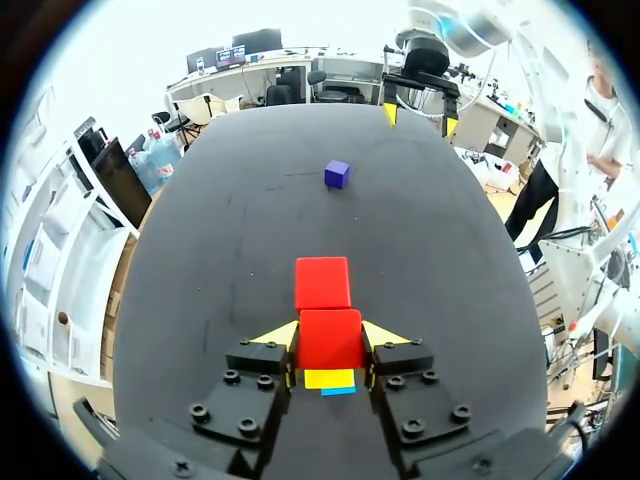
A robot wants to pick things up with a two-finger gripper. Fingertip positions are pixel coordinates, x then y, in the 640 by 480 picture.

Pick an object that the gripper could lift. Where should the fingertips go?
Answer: [[321, 174], [352, 183]]

